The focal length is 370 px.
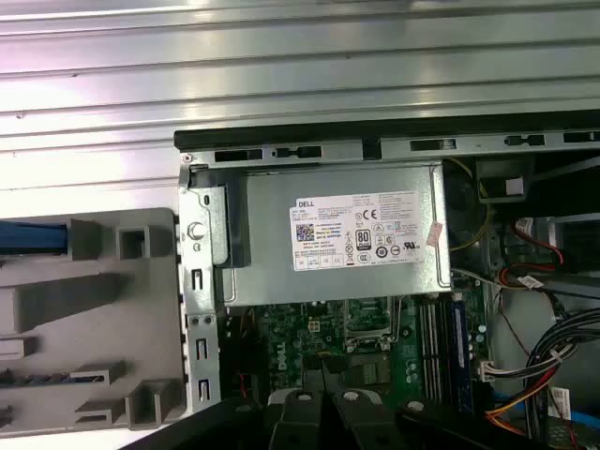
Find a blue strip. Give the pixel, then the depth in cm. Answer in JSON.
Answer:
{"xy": [33, 237], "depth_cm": 28.7}

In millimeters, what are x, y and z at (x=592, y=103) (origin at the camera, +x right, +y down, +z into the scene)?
(311, -134, 388)

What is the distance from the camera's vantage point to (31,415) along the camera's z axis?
1.172ft

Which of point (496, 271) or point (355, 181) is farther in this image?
point (496, 271)

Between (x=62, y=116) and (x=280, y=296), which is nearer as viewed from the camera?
(x=280, y=296)

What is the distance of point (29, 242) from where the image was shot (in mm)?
284

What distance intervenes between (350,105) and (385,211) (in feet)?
0.658

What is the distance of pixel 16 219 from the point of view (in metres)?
0.367

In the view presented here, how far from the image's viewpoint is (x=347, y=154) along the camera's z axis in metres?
0.213

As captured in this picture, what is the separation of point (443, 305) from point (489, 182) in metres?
0.120

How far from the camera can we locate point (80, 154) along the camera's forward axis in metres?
0.376

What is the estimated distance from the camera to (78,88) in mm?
378

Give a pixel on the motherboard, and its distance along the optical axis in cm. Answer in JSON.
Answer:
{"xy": [366, 342], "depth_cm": 35.7}

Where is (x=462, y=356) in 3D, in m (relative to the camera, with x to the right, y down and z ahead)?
(0.150, 0.115, 0.337)

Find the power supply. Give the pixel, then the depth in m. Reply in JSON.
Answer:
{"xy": [337, 235], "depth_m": 0.220}

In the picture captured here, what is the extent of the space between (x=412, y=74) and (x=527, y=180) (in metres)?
0.160

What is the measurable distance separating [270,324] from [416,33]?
1.103 feet

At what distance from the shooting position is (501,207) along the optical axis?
0.337 metres

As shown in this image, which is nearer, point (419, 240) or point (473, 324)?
point (419, 240)

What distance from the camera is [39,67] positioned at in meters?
0.379
